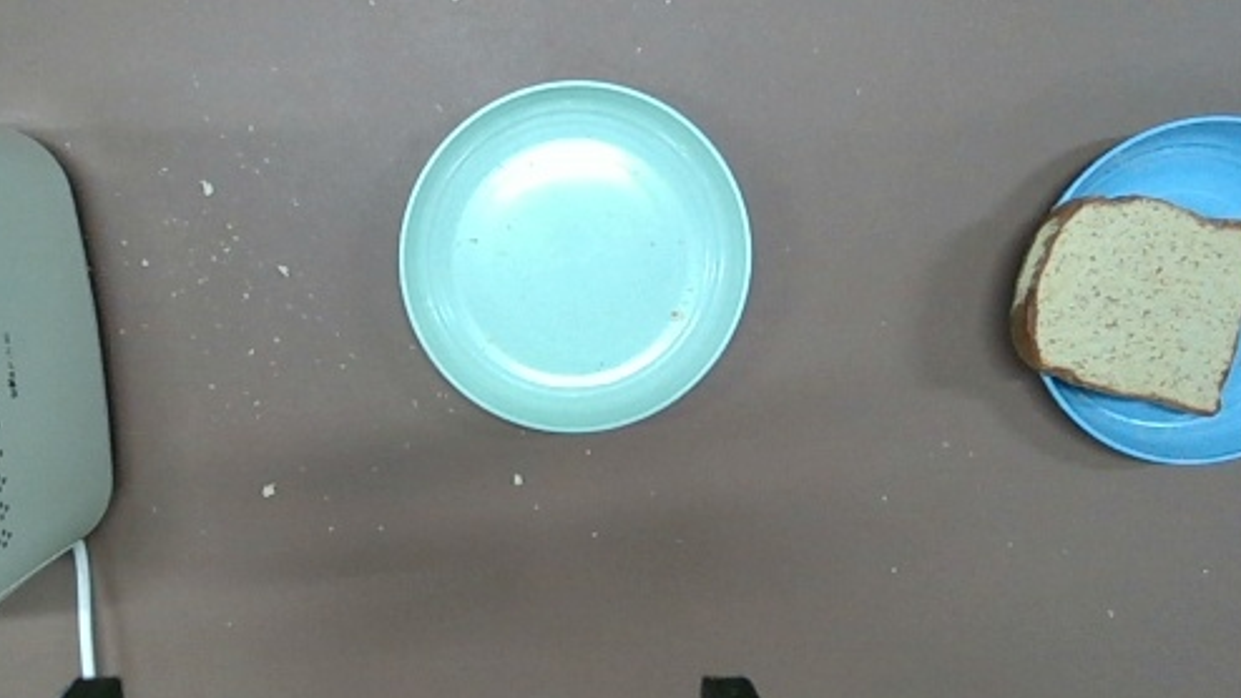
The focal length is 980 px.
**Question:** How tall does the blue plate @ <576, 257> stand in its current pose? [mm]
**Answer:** 17mm

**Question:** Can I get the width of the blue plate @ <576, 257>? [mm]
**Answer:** 198mm

